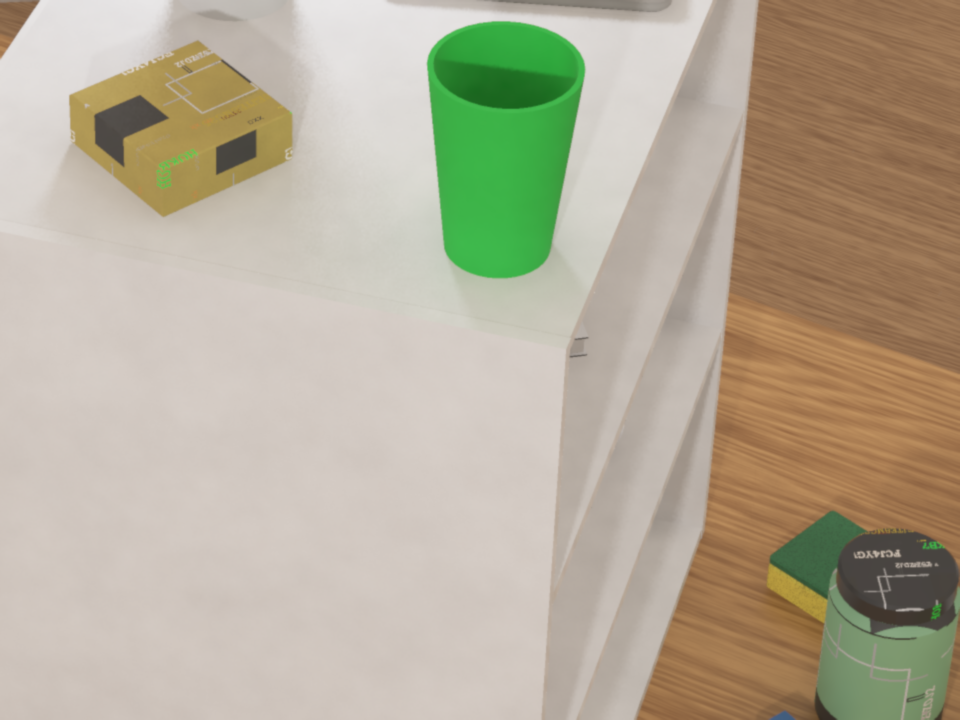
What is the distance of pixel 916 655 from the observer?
2120 millimetres

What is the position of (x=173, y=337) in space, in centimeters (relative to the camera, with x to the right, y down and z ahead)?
(-14.4, -1.1, 174.3)

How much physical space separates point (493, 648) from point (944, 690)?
446 millimetres

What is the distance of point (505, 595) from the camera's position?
1.786 meters

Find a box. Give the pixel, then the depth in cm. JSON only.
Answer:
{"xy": [180, 127], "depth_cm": 175.2}

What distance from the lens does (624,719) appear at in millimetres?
2178

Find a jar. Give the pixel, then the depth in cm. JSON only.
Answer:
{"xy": [888, 629], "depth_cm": 211.0}

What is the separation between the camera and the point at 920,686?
213.9cm

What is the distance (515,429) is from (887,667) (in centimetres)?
48.2

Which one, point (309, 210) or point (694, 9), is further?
point (694, 9)

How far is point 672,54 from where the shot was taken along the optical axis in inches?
73.35

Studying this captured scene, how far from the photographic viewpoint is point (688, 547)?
2.294 meters

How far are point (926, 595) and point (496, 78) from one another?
534 mm

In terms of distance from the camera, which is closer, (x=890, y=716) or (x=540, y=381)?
(x=540, y=381)

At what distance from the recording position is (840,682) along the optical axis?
2.150 metres

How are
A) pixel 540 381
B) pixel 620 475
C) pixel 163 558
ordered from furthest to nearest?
pixel 620 475 → pixel 163 558 → pixel 540 381

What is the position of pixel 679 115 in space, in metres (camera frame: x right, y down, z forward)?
(0.113, -0.138, 2.097)

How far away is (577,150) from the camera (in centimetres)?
179.8

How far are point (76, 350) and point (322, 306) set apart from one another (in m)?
0.135
